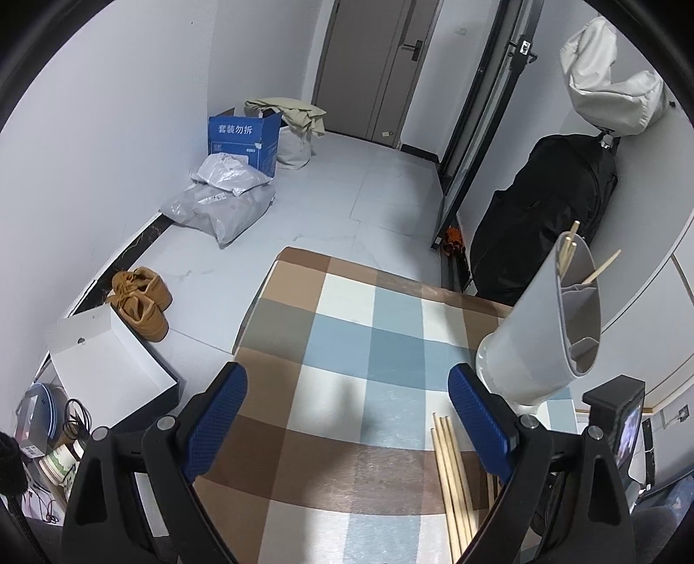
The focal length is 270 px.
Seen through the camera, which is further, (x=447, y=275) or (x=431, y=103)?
(x=431, y=103)

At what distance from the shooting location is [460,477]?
190 millimetres

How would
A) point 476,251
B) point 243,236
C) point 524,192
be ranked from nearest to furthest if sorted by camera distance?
point 524,192 → point 476,251 → point 243,236

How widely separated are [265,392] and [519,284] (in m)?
0.53

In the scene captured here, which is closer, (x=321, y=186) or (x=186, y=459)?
(x=186, y=459)

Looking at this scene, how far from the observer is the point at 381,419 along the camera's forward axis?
0.22 m

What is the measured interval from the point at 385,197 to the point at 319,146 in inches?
31.27

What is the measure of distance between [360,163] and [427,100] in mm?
956

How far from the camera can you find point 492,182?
95.0 centimetres

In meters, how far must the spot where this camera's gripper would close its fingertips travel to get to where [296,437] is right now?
0.11

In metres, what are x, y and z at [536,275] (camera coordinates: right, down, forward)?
(0.176, -0.019, 0.202)

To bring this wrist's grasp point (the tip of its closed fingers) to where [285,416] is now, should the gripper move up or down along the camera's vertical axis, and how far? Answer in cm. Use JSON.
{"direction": "down", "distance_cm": 6.6}

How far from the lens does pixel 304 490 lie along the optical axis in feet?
0.55

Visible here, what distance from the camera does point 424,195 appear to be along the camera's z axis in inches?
61.51

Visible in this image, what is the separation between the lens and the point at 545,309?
177mm

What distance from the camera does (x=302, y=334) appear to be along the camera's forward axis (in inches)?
10.35

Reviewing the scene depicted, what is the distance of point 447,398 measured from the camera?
0.25 meters

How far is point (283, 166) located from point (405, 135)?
1.32 m

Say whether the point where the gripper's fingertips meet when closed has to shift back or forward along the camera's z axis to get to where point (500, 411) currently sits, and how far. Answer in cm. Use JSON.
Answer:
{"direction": "back", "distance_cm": 6.0}

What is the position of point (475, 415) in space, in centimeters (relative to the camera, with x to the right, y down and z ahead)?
(4.4, 4.1, 7.8)

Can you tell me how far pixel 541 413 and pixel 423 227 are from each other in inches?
45.20

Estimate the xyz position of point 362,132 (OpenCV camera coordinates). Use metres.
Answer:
(0.146, -1.502, 2.128)

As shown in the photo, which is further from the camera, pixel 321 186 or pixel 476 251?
pixel 321 186

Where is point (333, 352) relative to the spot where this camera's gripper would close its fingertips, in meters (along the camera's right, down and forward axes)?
(-0.013, 0.020, 0.127)

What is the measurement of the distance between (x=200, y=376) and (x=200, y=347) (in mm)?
89

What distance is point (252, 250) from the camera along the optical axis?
3.028ft

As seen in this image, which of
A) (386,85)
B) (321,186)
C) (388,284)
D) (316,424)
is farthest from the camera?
(386,85)
